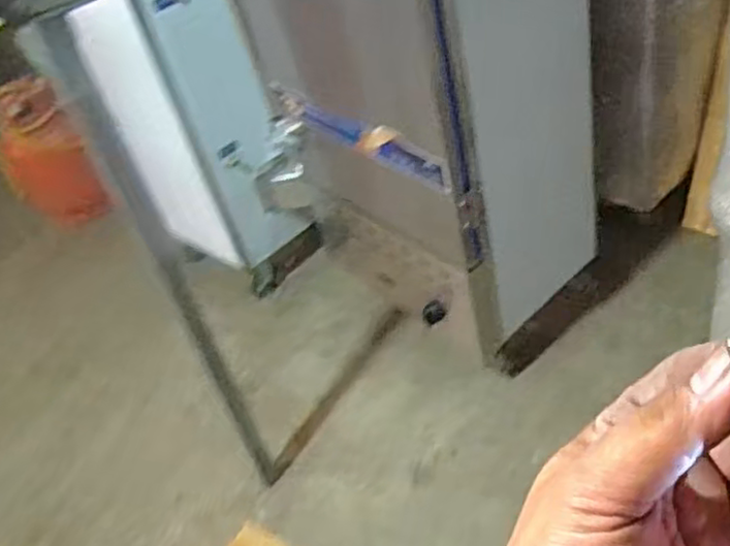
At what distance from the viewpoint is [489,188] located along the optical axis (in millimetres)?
1700

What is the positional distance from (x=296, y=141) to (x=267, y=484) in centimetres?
89.0

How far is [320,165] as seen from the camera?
6.978 ft

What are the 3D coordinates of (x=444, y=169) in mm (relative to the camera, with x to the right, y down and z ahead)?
(165, -213, 1419)

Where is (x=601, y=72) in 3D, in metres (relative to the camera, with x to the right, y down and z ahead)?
(0.683, -0.579, 1.888)

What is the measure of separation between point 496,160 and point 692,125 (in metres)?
0.749

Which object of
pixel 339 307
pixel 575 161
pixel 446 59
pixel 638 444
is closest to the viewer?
pixel 638 444

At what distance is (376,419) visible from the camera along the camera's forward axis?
1.907m

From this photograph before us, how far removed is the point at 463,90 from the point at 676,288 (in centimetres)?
104.0

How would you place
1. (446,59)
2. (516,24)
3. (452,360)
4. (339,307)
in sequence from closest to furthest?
(446,59), (516,24), (452,360), (339,307)

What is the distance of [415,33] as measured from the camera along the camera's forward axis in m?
1.257

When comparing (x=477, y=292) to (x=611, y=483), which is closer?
(x=611, y=483)

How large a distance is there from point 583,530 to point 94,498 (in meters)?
1.982

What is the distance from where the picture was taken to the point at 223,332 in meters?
2.272

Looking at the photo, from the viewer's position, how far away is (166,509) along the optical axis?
1.952 meters

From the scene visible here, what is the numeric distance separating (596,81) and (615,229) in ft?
1.632

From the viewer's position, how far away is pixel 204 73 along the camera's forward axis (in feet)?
6.551

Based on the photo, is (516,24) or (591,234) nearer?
(516,24)

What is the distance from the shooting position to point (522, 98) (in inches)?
63.07

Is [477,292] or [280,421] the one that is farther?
[280,421]

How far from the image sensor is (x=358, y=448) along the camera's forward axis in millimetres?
1895

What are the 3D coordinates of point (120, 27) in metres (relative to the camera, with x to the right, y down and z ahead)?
(-0.614, -0.632, 1.847)

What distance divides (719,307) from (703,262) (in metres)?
0.565
